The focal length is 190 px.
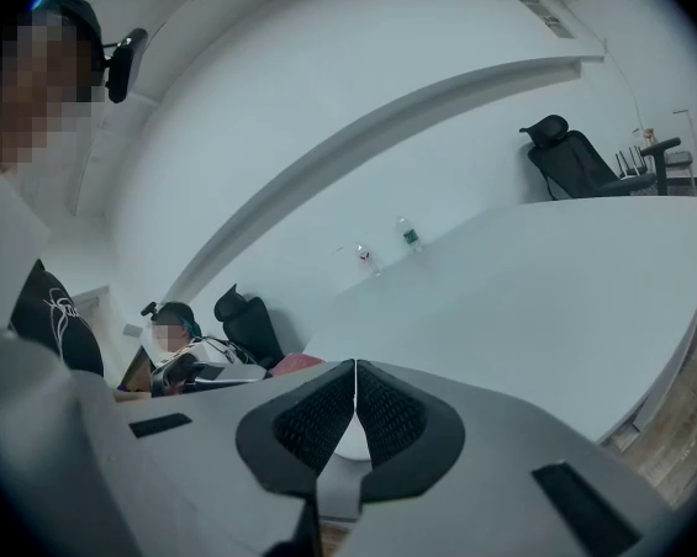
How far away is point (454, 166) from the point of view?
82.2 cm

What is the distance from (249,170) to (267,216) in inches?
11.17

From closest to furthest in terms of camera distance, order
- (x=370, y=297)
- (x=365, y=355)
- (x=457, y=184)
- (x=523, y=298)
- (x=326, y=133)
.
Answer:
(x=523, y=298) < (x=365, y=355) < (x=370, y=297) < (x=326, y=133) < (x=457, y=184)

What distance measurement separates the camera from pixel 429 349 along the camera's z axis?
0.269 meters

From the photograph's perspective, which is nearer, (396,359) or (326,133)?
(396,359)

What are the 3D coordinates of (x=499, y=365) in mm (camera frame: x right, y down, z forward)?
(172, 102, 167)

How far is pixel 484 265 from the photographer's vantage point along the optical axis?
1.271 feet

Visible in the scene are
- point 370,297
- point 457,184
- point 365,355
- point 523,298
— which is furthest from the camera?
point 457,184

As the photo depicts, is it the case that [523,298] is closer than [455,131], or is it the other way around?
[523,298]

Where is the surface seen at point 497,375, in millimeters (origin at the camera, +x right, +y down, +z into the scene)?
(163, 109, 158)

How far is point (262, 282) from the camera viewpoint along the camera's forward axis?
1.176 meters

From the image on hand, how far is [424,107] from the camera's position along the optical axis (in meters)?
0.756

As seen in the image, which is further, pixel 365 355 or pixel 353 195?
pixel 353 195

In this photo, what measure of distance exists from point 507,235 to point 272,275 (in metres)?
1.198

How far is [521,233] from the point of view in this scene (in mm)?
392

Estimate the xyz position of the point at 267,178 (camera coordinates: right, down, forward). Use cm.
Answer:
(-42.6, -51.6, 85.5)

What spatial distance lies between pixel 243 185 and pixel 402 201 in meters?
0.870

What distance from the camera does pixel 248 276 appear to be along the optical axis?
3.879 ft

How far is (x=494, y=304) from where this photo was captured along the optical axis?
0.258 m

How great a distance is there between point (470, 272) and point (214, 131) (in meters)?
1.513

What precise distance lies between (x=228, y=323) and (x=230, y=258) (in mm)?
448

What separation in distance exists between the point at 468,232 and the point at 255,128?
3.954ft

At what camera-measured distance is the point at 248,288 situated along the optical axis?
47.54 inches
